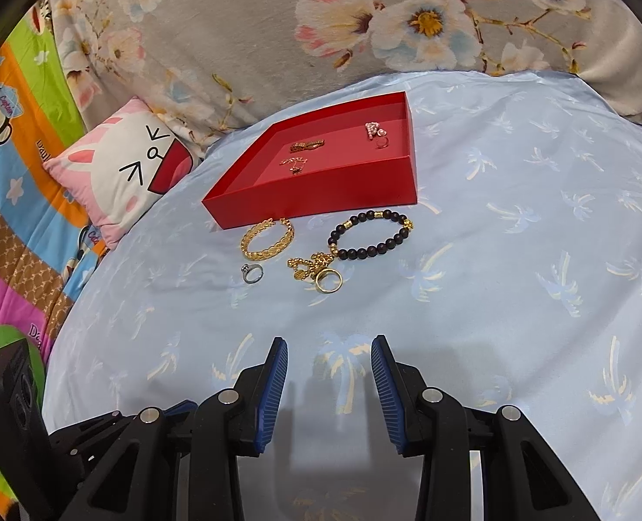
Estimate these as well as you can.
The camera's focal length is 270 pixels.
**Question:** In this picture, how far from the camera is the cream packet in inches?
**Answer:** Not in view

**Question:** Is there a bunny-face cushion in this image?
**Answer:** Yes

